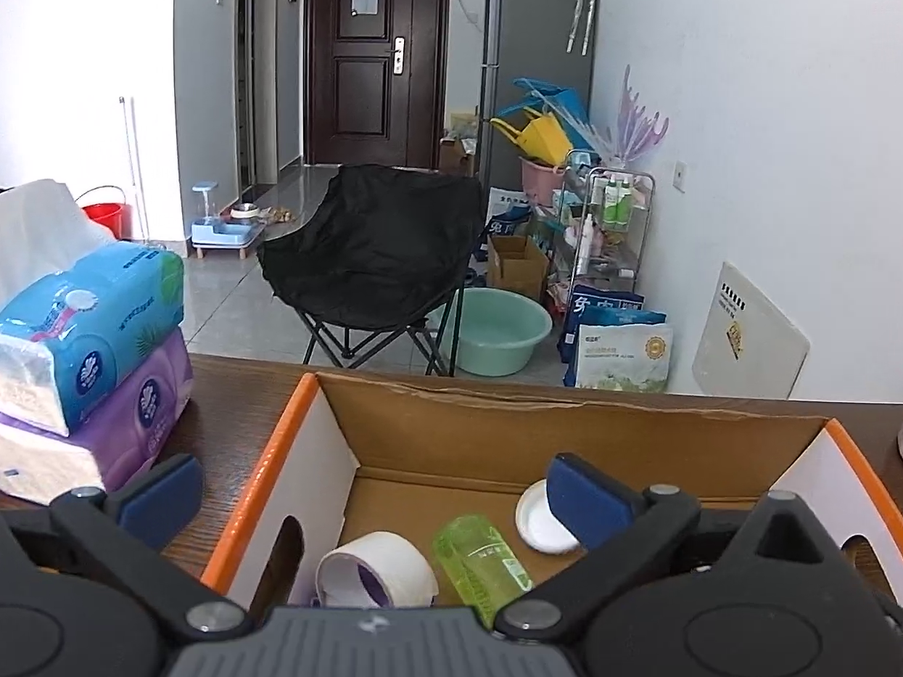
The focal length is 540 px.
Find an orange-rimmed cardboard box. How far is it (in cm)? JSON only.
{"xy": [566, 413], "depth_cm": 27.3}
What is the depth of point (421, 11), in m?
3.762
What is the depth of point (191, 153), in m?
2.526
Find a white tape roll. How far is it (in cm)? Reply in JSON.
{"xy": [378, 571], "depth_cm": 19.3}
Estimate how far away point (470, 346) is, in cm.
164.7
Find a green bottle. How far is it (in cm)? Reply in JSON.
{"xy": [480, 563], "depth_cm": 22.2}
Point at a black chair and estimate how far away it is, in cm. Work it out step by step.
Position in the image: (370, 262)
Edge pixels: (256, 253), (467, 278)
Size in pixels = sqrt((467 - 256)**2 + (278 - 253)**2) = 212 px
Real size ~ 54.6 cm
Depth = focal length * real size / size in pixels = 540 * 54.6 / 212 = 139.1 cm
